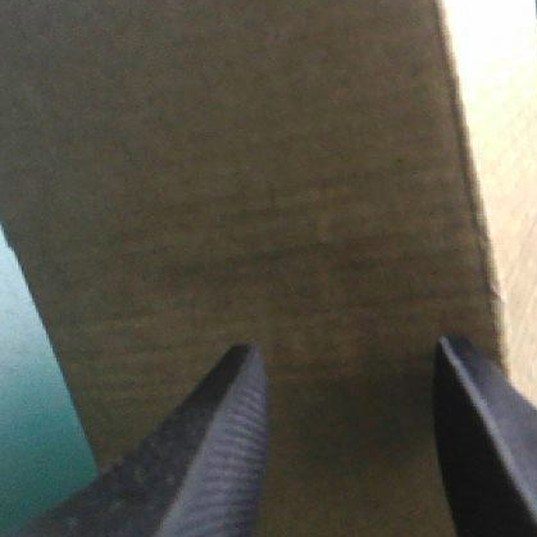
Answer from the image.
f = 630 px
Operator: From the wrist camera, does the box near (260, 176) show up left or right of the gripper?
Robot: Left
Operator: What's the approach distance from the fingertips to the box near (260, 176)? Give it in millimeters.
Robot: Approx. 11 millimetres
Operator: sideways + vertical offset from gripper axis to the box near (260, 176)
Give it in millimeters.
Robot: Left 17 millimetres, up 38 millimetres
